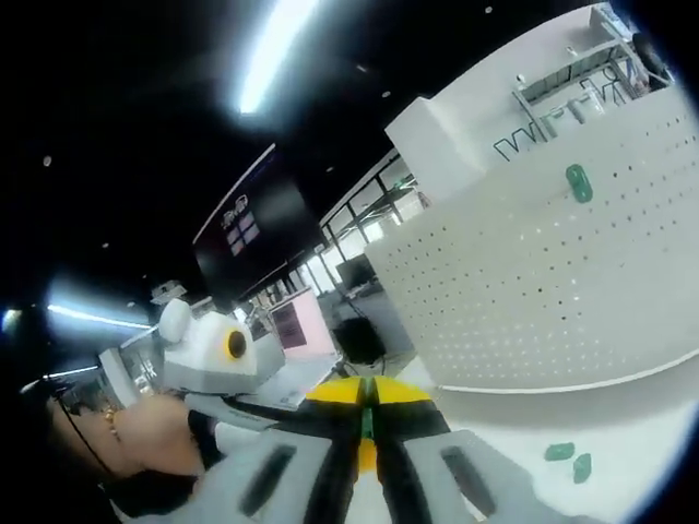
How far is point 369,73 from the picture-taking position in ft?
5.607

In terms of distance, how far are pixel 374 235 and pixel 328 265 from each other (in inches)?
81.56

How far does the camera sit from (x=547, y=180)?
0.188m

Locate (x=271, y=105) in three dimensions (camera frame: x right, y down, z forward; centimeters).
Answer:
(-88.6, -156.2, 167.9)

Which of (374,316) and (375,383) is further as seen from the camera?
(374,316)

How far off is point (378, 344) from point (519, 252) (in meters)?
2.516

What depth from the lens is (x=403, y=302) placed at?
0.450 metres

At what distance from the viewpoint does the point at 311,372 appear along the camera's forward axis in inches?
26.35

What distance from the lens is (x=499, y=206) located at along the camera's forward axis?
248mm

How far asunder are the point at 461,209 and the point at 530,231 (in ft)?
0.330

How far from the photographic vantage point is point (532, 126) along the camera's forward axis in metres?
1.605

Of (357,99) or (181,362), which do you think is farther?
(357,99)

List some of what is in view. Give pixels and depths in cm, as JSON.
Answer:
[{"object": "pegboard", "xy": [546, 284], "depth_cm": 23.3}]

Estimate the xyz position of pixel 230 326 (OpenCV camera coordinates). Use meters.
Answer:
(-0.103, 0.045, 0.154)

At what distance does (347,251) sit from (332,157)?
2.796 metres

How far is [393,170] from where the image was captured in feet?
12.486

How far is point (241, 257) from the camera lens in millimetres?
683

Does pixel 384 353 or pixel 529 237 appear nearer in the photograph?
pixel 529 237
